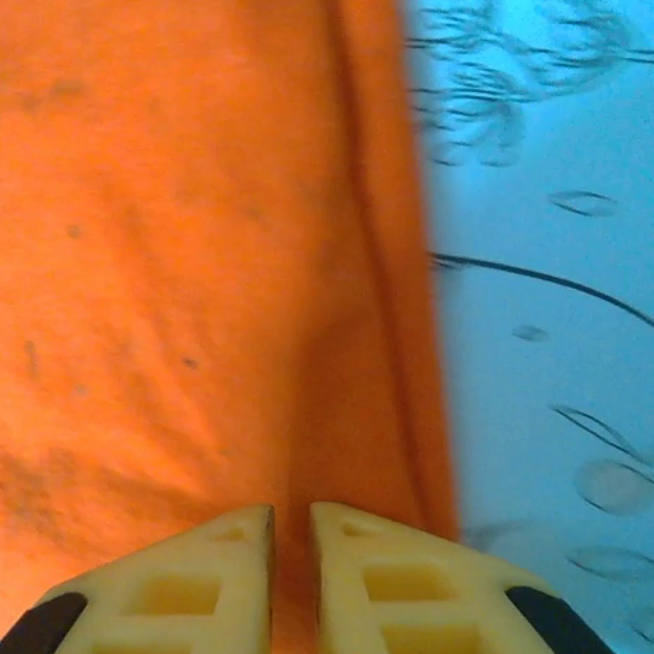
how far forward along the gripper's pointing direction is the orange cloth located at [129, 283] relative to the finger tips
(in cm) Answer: 2.3 cm
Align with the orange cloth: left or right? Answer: Left
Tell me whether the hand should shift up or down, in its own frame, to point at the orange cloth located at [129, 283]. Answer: Up
